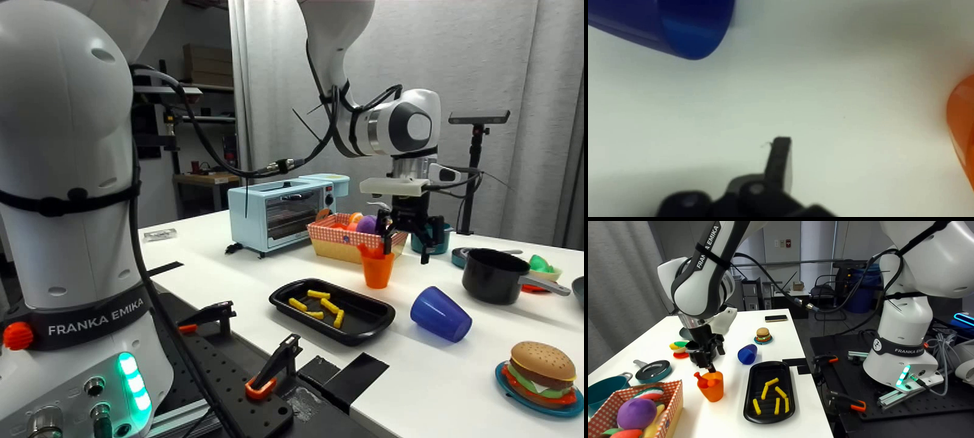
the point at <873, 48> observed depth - 228 mm.
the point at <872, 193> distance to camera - 252 mm.
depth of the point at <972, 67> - 223 mm.
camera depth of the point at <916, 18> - 220 mm.
